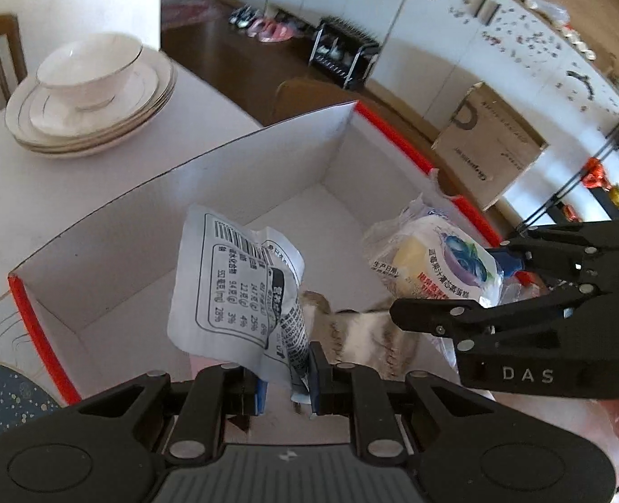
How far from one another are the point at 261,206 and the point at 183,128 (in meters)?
0.149

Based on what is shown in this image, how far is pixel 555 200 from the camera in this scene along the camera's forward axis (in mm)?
1311

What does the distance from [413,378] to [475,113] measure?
162.6 cm

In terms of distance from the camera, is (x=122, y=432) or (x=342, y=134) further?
(x=342, y=134)

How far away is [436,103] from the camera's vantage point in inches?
64.32

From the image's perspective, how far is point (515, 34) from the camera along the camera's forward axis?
1099 mm

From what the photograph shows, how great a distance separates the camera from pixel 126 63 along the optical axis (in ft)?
0.865

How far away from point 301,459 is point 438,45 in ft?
6.190

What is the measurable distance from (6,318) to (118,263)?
0.454 feet

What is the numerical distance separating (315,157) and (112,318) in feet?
0.716

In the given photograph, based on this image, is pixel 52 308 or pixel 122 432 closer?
pixel 122 432

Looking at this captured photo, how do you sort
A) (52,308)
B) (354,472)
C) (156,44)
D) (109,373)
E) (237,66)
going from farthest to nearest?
(237,66), (156,44), (109,373), (52,308), (354,472)

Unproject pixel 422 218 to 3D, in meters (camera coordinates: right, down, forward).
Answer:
(0.065, -0.019, 0.188)

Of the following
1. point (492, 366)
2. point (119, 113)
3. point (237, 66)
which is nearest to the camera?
point (492, 366)

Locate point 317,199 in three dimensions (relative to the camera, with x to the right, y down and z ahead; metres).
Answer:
(0.008, -0.053, 0.338)

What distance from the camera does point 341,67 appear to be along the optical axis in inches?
71.85

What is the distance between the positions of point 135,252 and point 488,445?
0.715 ft

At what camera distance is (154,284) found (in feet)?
0.819

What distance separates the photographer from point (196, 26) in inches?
75.47

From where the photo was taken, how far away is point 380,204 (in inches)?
12.00

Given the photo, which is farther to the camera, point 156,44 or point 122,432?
point 156,44

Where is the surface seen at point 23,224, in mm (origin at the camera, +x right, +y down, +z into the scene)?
(-273, -30, 238)

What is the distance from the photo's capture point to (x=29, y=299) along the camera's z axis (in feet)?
0.424
